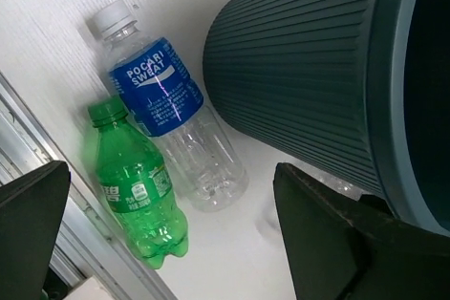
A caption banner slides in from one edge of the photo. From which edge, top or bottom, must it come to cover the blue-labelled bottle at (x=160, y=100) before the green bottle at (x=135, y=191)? top
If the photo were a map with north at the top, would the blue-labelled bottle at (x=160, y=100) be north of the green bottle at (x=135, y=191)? yes
